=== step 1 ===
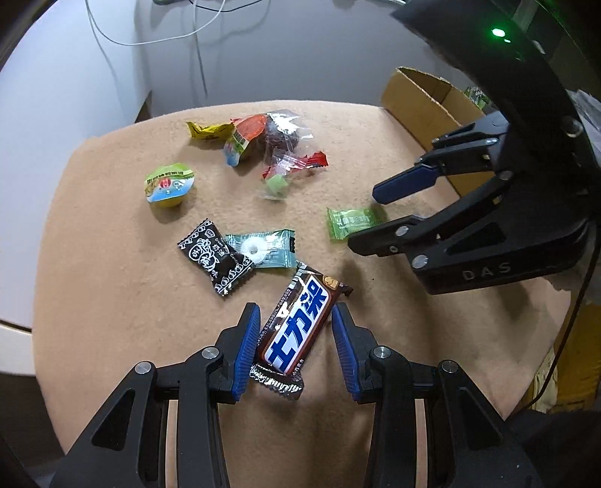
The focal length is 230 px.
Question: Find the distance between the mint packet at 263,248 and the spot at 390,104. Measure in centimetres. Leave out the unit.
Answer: 26.1

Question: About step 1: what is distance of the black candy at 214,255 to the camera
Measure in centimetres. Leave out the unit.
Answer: 13.6

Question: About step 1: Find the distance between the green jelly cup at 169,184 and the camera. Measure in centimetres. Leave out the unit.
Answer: 13.9

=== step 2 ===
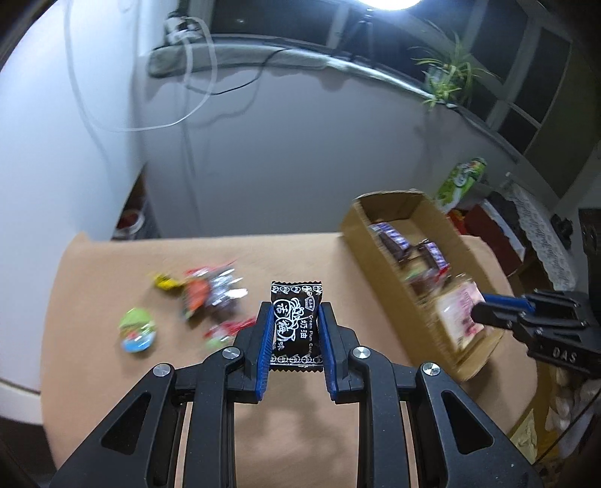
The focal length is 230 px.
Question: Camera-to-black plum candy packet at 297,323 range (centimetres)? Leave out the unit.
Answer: 11.6

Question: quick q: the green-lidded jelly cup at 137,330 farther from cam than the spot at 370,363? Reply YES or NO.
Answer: YES.

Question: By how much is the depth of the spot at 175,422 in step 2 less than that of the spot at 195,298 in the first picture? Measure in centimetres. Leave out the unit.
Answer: 8.1

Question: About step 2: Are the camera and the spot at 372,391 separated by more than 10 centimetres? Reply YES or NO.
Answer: NO.

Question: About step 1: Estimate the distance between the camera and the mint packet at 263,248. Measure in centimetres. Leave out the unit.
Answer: 14.3

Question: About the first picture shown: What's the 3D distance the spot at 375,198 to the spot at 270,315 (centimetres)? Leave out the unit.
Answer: 11.8

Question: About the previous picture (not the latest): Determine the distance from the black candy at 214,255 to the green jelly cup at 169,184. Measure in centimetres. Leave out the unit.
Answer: 6.2

